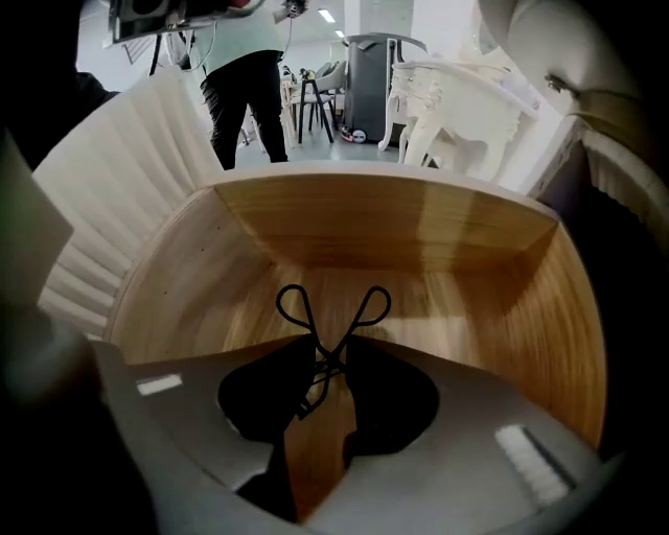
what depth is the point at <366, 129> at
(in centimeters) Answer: 121.5
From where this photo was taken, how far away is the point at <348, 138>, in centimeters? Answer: 132.0
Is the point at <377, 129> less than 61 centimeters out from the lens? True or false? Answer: False
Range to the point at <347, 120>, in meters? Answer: 1.221
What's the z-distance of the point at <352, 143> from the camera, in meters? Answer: 1.341
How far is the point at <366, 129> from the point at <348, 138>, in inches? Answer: 7.8
